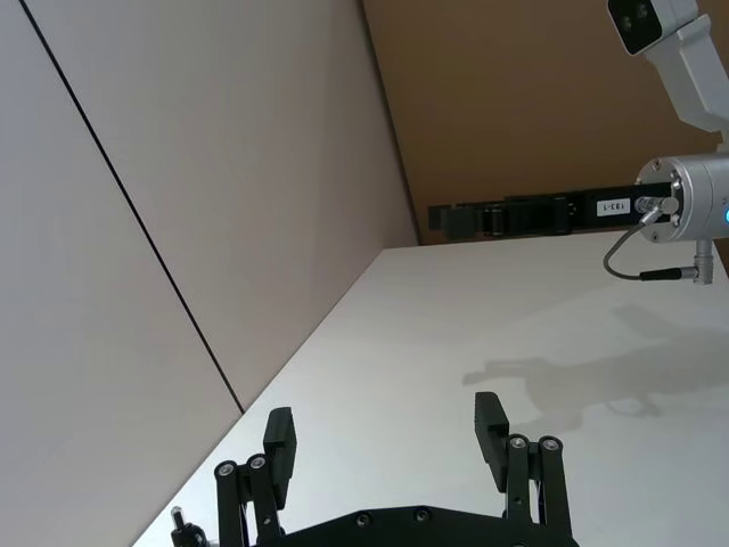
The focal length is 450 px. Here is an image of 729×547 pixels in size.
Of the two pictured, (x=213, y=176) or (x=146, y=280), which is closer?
(x=146, y=280)

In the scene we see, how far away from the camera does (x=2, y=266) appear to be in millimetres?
332

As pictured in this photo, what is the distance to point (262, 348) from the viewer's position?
569 mm

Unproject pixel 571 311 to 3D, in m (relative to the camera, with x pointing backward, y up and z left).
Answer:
(-0.544, -0.055, -0.249)

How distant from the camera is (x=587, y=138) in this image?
0.72 meters

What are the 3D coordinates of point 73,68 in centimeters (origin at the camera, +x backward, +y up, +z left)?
(-37.9, 16.9, 25.0)

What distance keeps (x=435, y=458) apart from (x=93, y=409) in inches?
11.92

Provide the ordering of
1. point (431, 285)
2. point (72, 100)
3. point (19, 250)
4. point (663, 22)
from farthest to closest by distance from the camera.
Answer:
point (431, 285) > point (72, 100) > point (19, 250) > point (663, 22)

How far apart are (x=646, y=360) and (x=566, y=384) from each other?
0.08 m

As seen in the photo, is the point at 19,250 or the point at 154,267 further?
the point at 154,267

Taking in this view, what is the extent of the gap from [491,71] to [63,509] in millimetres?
786

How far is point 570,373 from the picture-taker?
453 mm

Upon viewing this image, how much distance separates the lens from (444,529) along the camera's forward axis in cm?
11.5

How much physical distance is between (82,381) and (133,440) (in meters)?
0.08

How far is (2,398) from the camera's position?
0.33m

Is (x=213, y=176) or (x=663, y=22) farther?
(x=213, y=176)

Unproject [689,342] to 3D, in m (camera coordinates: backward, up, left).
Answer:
(-0.448, -0.076, -0.326)

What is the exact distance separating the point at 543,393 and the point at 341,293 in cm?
37.0

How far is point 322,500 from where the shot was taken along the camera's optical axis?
392 mm

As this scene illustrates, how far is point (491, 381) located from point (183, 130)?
1.381 feet

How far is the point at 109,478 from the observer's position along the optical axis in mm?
395

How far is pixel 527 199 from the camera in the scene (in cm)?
26.2

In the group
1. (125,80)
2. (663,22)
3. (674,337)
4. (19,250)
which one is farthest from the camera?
(674,337)
